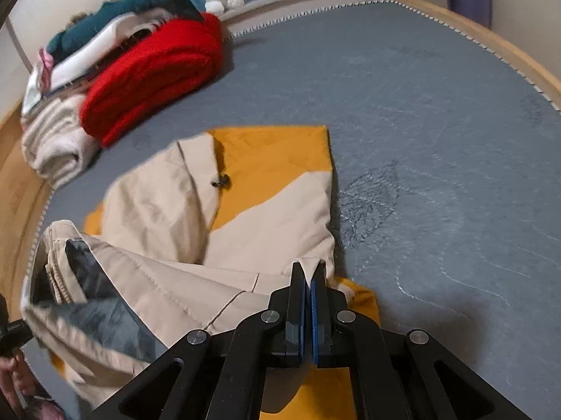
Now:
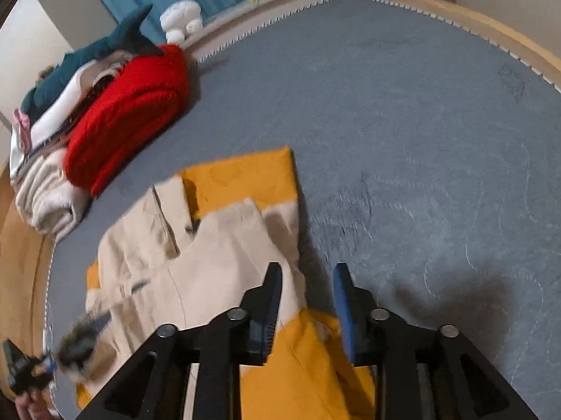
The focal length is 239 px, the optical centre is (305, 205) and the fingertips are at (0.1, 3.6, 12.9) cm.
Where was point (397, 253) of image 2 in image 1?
[418, 233]
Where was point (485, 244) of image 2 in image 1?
[494, 240]
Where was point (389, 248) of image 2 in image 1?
[411, 227]
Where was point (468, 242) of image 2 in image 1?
[479, 234]
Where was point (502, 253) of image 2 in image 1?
[507, 250]
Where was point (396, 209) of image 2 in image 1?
[421, 195]
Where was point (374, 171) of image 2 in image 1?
[402, 160]
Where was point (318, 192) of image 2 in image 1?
[349, 169]
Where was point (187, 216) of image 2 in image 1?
[214, 170]
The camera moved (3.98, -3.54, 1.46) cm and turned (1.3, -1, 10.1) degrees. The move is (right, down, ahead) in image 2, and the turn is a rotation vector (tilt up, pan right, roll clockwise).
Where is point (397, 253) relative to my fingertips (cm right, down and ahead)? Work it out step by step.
In image 1: (418, 233)
Lens distortion: too large to triangulate
Estimated depth ≈ 22.6 cm
Right of the camera ≈ 9.3 cm
Down from the camera ≈ 4.9 cm
Offset = (right, down, depth) - fingertips = (9.3, 4.9, 22.6) - (0.1, 3.6, 12.9) = (9.2, 1.3, 9.7) cm
Between the fingers? no
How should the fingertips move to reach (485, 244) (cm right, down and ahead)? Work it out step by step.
In image 1: (494, 240)
Lens distortion: too large to triangulate
Estimated depth ≈ 18.9 cm
Right of the camera ≈ 18.2 cm
Down from the camera ≈ 4.0 cm
Offset = (right, down, depth) - fingertips = (18.2, 4.0, 18.9) - (0.1, 3.6, 12.9) = (18.1, 0.4, 6.0) cm
Between the fingers? no
